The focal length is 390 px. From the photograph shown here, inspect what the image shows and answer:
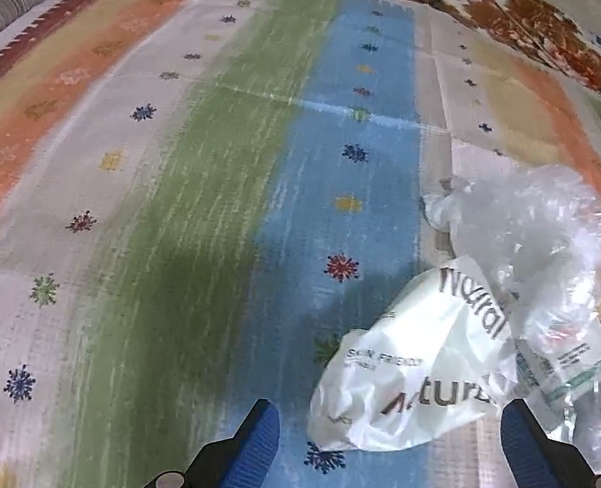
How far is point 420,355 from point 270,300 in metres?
0.104

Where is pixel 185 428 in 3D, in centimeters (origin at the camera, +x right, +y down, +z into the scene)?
(-6.4, 9.1, 18.2)

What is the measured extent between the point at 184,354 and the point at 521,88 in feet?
1.904

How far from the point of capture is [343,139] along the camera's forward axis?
336 mm

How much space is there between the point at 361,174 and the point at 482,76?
1.084 feet

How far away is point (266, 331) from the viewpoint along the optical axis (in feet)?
0.733

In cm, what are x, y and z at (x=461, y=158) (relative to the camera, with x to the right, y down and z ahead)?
(14.9, -8.6, 35.0)

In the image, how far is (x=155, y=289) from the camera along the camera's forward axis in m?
0.227

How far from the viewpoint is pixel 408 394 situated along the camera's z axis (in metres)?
0.165

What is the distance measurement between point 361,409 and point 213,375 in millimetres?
87

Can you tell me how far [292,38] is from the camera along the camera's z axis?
0.444 meters

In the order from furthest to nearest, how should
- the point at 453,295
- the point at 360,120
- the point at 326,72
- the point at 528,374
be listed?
1. the point at 326,72
2. the point at 360,120
3. the point at 528,374
4. the point at 453,295

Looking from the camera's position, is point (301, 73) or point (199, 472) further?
point (301, 73)

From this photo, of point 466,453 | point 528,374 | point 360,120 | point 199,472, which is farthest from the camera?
point 360,120

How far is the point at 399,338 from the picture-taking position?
150mm

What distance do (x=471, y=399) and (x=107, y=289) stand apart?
0.732 ft

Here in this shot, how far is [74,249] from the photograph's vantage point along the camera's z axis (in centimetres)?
23.4

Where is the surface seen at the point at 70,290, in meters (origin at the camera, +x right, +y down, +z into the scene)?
(-0.147, 0.022, 0.217)

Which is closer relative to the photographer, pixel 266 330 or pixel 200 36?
pixel 266 330

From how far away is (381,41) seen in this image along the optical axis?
1.592 ft

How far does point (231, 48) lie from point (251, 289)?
30.8 centimetres

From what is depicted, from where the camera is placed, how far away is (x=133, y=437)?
0.175 m

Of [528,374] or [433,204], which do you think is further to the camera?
[433,204]
